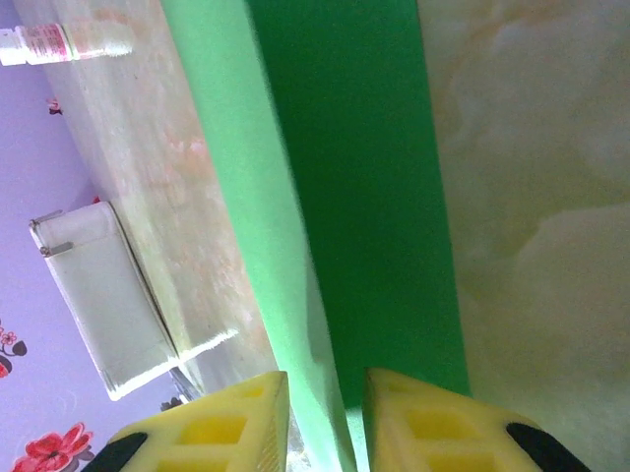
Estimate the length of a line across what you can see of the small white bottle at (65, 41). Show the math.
Physical span ≈ 2.8 cm
Edge pixels: (65, 25), (67, 60)
Span in the image = √((67 − 65)² + (60 − 25)²) = 35 px
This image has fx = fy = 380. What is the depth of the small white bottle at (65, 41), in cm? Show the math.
Distance = focal length × physical span ÷ span in the image = 380 × 2.8 ÷ 35 = 30.4 cm
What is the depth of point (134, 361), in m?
0.495
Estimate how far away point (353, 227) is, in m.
0.082
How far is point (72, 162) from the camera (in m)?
0.660
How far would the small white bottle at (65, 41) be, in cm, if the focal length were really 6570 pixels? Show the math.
Distance = focal length × physical span ÷ span in the image = 6570 × 2.8 ÷ 35 = 525.6 cm
